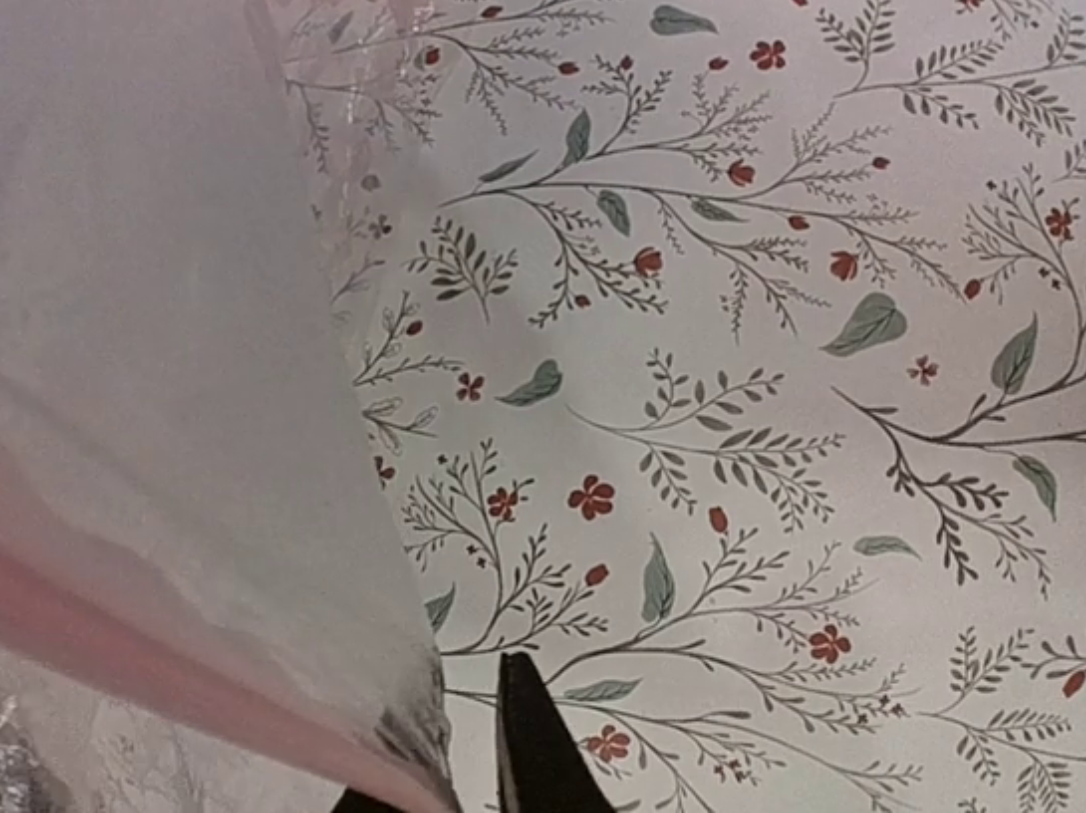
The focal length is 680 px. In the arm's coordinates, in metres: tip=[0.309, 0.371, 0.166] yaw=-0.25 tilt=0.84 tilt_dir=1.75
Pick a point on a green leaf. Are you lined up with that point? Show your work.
Green leaf: pixel (875, 323)
Where the gripper would land if it went straight down: (647, 589)
Error right in the picture ≈ 0.095 m
Error up in the picture ≈ 0.086 m
Picture right, in the arm's axes = (cos(yaw), sin(yaw)) = (cos(-0.25), sin(-0.25)) = (0.969, -0.247)
Picture up, in the arm's axes = (-sin(yaw), cos(yaw)) = (0.247, 0.969)
Move = error right × picture right + error up × picture up = 0.095 × (0.969, -0.247) + 0.086 × (0.247, 0.969) = (0.113, 0.060) m
Goal = tip + move = (0.309, 0.371) + (0.113, 0.060) = (0.422, 0.431) m
Distance to move = √(0.113² + 0.060²) = 0.128 m
Lined up (within 0.02 m)? 0.128 ≥ 0.02, so no
